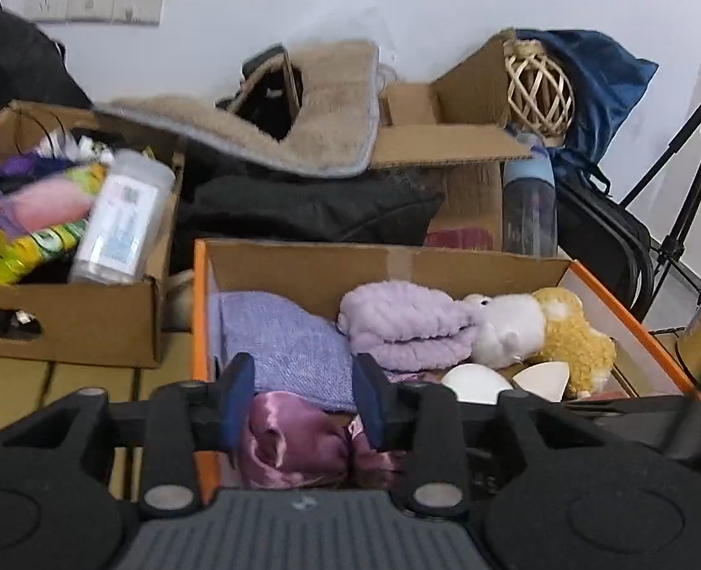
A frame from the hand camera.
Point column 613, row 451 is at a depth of 0.07 meters.
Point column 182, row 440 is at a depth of 0.08 meters.
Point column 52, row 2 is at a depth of 0.54 meters.
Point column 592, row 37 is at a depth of 0.68 meters.
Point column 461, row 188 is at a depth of 0.50 meters.
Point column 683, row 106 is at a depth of 1.00 meters.
